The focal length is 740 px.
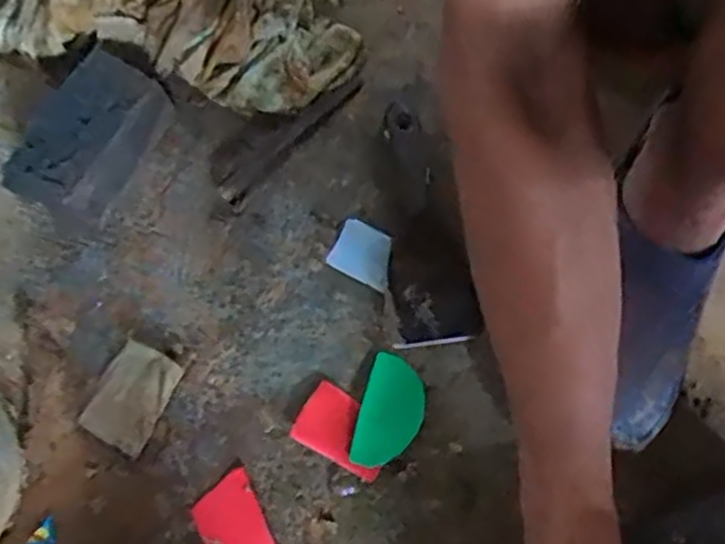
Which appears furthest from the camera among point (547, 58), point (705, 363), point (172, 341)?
point (172, 341)

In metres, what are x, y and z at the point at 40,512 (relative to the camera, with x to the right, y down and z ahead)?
(-0.237, 0.179, 0.557)

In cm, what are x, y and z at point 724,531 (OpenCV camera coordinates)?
(21.4, 15.3, 40.7)

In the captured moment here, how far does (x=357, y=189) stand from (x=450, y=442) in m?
0.206

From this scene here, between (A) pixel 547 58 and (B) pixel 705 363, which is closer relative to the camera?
(A) pixel 547 58

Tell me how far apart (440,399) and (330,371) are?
0.086m

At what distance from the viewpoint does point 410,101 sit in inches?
23.11

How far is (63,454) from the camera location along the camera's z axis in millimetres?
564

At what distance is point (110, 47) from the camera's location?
60.4 cm

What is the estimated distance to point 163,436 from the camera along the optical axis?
555 millimetres

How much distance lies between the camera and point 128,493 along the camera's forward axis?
0.549 m

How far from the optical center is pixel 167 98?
61.4 centimetres

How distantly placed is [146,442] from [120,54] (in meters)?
0.293

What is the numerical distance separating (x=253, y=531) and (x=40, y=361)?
210mm

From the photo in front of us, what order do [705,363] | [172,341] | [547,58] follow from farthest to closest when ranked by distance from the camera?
1. [172,341]
2. [705,363]
3. [547,58]

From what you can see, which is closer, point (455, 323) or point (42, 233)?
point (455, 323)

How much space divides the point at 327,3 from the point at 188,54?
0.118 meters

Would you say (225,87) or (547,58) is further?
(225,87)

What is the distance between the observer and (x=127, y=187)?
2.021 feet

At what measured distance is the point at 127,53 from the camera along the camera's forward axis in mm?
603

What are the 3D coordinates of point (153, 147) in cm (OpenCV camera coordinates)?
(-16.3, -9.6, 61.7)

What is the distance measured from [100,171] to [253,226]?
11.6 centimetres

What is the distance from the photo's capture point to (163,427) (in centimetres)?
55.6
